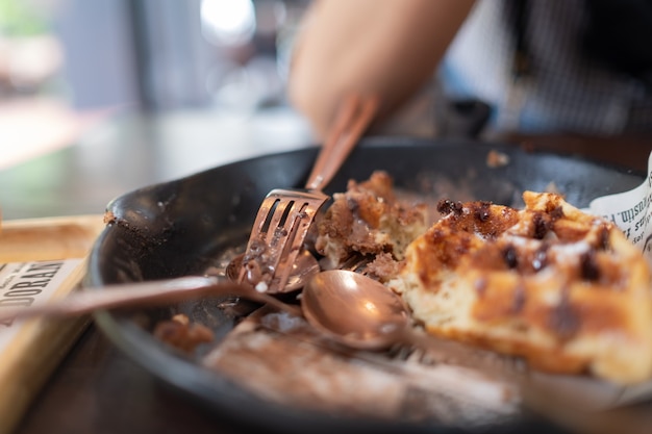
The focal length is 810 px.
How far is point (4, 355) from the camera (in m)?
0.287
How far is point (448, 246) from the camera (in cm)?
32.6
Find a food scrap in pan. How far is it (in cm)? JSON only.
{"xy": [369, 222], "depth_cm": 38.4}
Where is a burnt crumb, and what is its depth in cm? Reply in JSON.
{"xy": [182, 333], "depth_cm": 29.0}
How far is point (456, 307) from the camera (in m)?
0.303
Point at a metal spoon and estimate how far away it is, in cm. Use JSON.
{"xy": [370, 315], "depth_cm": 31.1}
